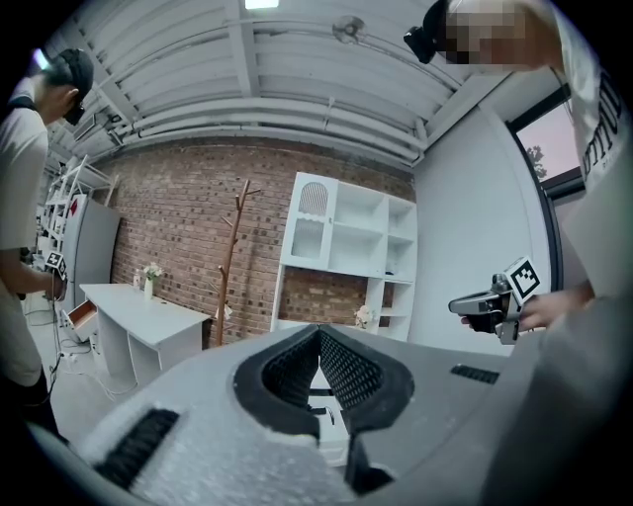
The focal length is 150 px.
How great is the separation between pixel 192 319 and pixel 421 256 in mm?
2116

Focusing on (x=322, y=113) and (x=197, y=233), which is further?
(x=197, y=233)

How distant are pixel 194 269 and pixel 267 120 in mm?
1481

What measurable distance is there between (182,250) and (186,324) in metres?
0.677

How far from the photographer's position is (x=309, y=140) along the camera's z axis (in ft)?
4.450

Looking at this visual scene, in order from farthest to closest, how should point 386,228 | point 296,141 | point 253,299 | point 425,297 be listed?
point 296,141 → point 425,297 → point 253,299 → point 386,228

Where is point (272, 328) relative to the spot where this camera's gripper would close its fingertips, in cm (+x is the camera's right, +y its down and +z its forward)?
(-28.2, 42.3, 74.1)

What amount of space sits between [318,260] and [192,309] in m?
1.184

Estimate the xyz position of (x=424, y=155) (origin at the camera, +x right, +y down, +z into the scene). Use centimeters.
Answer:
(127.9, -114.7, 135.8)

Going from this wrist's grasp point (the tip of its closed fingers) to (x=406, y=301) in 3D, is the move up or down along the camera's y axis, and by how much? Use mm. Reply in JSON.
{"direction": "down", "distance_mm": 336}

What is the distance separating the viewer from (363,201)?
3.876ft

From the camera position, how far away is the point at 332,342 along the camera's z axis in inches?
3.63

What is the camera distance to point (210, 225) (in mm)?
1138

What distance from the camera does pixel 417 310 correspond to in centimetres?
128.6

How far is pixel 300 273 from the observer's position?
120.1 cm

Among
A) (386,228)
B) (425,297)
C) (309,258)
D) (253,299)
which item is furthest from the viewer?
(425,297)

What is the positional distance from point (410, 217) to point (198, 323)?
73.05 inches

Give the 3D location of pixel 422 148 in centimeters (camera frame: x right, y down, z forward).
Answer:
(102.1, -99.9, 108.8)

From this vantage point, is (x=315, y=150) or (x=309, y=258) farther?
(x=315, y=150)

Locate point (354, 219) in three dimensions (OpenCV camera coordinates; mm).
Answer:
(325, -278, 1244)

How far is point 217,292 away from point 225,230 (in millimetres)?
521

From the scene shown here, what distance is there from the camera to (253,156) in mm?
1268

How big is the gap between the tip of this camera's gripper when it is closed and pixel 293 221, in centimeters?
85.6

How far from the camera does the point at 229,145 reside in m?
1.249

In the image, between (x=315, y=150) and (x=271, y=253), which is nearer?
(x=271, y=253)

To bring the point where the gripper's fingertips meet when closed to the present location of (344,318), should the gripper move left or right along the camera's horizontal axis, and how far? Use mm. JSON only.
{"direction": "right", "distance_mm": 233}

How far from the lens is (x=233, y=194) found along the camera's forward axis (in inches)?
47.19
